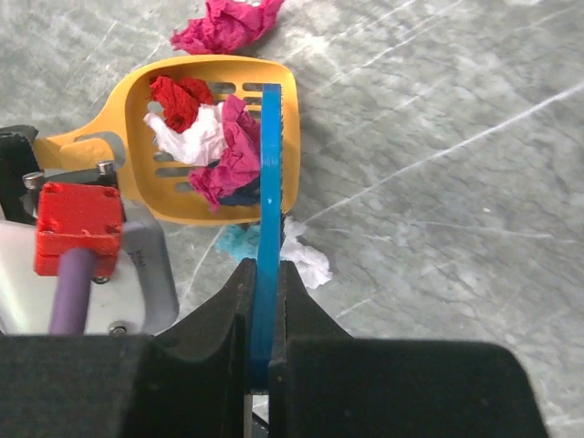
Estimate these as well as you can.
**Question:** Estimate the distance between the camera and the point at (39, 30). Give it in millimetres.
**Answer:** ~275 mm

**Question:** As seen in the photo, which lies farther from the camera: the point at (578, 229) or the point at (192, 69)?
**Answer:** the point at (578, 229)

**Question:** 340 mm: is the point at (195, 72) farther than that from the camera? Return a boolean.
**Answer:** false

